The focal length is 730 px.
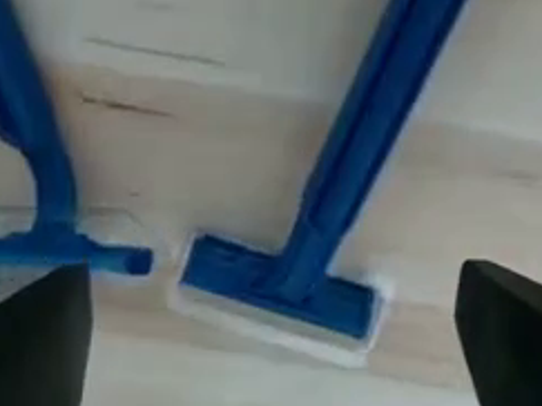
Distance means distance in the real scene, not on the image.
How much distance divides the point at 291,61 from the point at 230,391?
9.2cm

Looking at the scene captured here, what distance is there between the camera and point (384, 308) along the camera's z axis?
0.164 meters

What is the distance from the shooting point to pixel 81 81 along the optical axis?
0.438 feet

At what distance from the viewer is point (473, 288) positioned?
10.5 cm

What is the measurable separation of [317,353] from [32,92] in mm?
88

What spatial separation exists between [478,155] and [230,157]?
0.047 meters

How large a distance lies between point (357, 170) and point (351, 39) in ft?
0.074

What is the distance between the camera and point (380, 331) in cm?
16.8

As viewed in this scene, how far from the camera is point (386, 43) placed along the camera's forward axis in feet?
0.378

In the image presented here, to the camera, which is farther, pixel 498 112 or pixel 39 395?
pixel 498 112

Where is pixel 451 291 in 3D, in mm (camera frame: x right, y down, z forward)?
(38, 19, 159)

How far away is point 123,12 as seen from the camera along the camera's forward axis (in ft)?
0.410

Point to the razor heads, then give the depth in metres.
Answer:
(279, 293), 0.148 metres

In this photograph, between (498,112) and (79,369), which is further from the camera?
(498,112)

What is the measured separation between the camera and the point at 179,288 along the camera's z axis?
0.152m

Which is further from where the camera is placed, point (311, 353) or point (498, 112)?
point (311, 353)

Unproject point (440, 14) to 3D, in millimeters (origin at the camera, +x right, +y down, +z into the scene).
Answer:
(25, -29, 111)

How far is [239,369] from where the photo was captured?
17.9 cm
